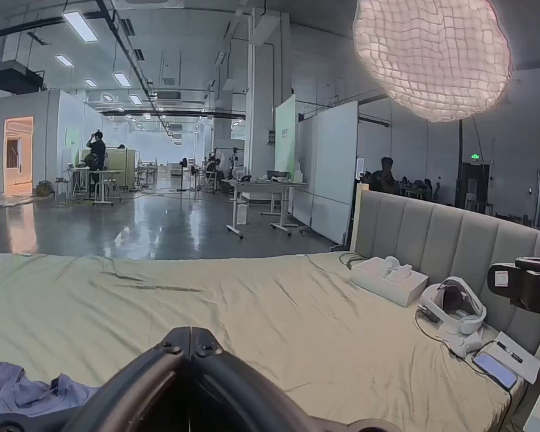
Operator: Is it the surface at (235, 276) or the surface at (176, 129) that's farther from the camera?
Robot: The surface at (176, 129).
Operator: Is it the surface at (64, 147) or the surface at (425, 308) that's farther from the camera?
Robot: The surface at (64, 147).
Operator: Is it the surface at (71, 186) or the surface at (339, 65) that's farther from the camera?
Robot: The surface at (339, 65).
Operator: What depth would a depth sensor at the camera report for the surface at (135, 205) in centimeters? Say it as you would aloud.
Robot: Five hundred five centimetres.
